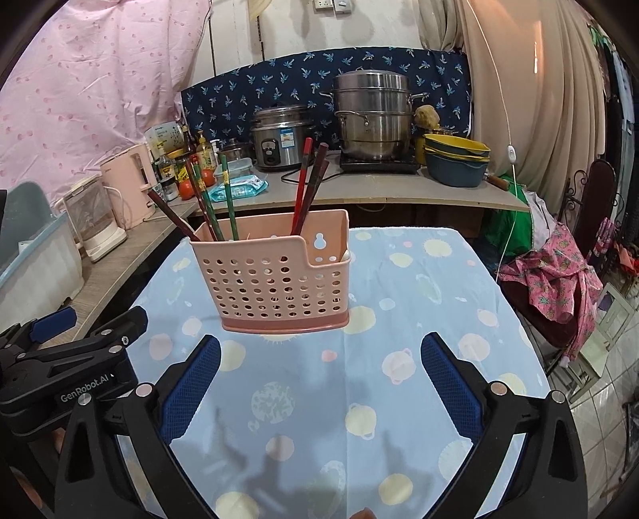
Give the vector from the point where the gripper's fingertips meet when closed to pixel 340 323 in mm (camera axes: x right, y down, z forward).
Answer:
(25, 38, 202)

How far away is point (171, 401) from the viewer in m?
0.058

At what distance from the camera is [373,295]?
373 millimetres

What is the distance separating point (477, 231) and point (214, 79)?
4.505 ft

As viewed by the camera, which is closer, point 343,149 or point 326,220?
point 326,220

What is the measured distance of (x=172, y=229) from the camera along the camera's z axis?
0.573 meters

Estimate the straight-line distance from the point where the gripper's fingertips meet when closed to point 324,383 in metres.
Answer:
0.164

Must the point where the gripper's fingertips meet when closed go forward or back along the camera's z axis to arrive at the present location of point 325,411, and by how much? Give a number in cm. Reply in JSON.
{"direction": "forward", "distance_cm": 10.5}

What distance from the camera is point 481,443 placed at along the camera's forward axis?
0.040 meters

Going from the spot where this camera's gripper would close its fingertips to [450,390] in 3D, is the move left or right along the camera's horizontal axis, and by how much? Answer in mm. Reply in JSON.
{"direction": "right", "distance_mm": 45}

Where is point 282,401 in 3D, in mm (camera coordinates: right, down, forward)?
(-44, 149, 247)

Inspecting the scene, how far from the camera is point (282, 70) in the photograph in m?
0.853

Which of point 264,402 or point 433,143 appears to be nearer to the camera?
point 264,402

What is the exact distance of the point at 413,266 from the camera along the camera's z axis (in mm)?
420

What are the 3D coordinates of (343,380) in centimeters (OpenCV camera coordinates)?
(2.5, 12.9, 26.3)

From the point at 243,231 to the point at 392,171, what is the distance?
0.648 m

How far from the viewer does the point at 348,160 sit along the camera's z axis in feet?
2.616

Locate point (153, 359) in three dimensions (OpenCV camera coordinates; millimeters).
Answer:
(-247, 135, 286)

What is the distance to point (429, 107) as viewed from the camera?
0.734 metres

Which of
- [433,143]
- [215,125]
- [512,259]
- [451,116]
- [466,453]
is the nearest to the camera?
[466,453]

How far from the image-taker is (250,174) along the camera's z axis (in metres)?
0.840

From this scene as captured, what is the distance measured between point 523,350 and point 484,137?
1.006 meters

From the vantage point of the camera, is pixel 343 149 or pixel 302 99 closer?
pixel 343 149

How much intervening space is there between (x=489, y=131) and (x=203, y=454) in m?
1.336

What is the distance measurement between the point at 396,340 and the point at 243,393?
202mm

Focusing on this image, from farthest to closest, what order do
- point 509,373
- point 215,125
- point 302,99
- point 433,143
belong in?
point 215,125, point 302,99, point 433,143, point 509,373

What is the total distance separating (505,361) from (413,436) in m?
0.164
